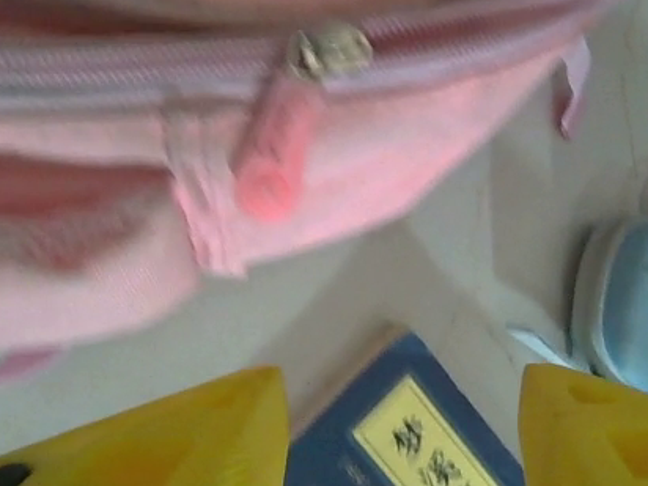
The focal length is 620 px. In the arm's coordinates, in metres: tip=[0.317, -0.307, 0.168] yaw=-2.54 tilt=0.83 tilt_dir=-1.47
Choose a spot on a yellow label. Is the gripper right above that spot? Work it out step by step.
Yellow label: pixel (411, 442)
Where the gripper would land: (213, 358)
Gap right in the image ~ 0.074 m
Gap up in the image ~ -0.033 m
Image right, in the arm's axes = (cos(yaw), sin(yaw)) = (cos(-2.54), sin(-2.54)) = (-0.824, -0.566)
Image up, in the arm's axes = (-sin(yaw), cos(yaw)) = (0.566, -0.824)
Move = gap right * image right + gap up * image up = 0.074 * (-0.824, -0.566) + (-0.033) * (0.566, -0.824) = (-0.080, -0.015) m
Target = tip + move = (0.317, -0.307) + (-0.080, -0.015) = (0.237, -0.322) m
Length of the move = sqrt((-0.080)**2 + (-0.015)**2) = 0.081 m
Lined up (within 0.02 m)? 0.081 >= 0.02, so no
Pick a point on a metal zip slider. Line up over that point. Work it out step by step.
Metal zip slider: pixel (323, 58)
Where the gripper would land: (213, 358)
Gap right in the image ~ -0.005 m, ignoring height (the point only appears right of the landing spot because of the viewpoint)
Gap up in the image ~ 0.065 m
Image right, in the arm's axes = (cos(yaw), sin(yaw)) = (cos(-2.54), sin(-2.54)) = (-0.824, -0.566)
Image up, in the arm's axes = (-sin(yaw), cos(yaw)) = (0.566, -0.824)
Move = gap right * image right + gap up * image up = -0.005 * (-0.824, -0.566) + 0.065 * (0.566, -0.824) = (0.041, -0.051) m
Target = tip + move = (0.317, -0.307) + (0.041, -0.051) = (0.358, -0.358) m
Length of the move = sqrt(0.041**2 + (-0.051)**2) = 0.065 m
Lined up before moving (within 0.02 m)? 0.065 >= 0.02, so no
